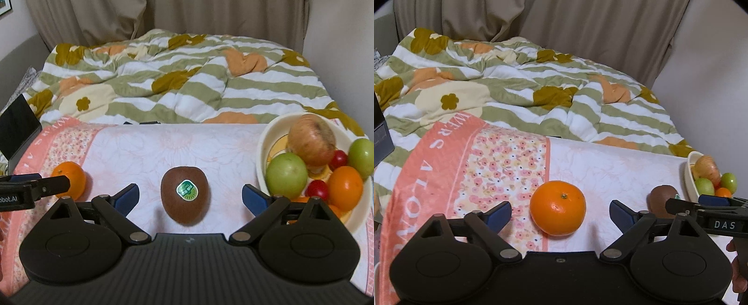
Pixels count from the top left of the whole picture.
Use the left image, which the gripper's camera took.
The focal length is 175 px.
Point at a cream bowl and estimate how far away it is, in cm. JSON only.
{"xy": [262, 150], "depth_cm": 19.9}
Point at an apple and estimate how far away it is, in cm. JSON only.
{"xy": [286, 175], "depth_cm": 15.9}
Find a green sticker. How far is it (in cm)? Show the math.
Location: (184, 198)
Opposite edges: (180, 183), (195, 198)
Size in the image = √((195 − 180)² + (198 − 183)²) = 21 px
Actual size ≈ 2.1 cm
Distance = focal length × actual size ÷ size in the image = 175 × 2.1 ÷ 21 = 17.5 cm
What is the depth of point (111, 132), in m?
0.279
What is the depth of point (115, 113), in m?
0.578
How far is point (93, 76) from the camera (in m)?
0.734
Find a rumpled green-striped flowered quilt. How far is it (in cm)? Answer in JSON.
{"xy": [187, 82], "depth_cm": 57.0}
